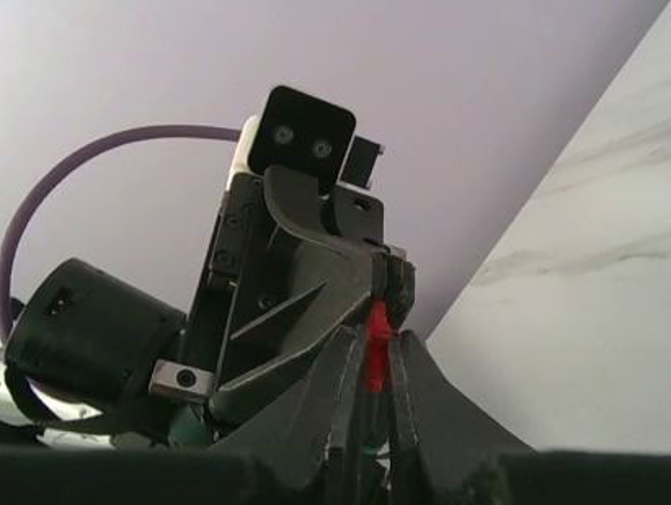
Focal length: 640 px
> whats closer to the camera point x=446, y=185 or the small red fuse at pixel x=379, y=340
the small red fuse at pixel x=379, y=340
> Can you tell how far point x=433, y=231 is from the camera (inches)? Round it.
Close to 30 in.
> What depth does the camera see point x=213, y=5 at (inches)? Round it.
About 25 in from the camera.
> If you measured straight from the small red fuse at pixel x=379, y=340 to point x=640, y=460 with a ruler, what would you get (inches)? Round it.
Looks like 4 in.
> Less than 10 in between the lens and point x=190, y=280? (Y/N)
N
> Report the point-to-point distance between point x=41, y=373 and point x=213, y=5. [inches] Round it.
Looks like 19 in.
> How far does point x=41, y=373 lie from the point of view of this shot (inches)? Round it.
About 10 in from the camera.
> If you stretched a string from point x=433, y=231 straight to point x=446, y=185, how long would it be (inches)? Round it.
That's roughly 2 in.
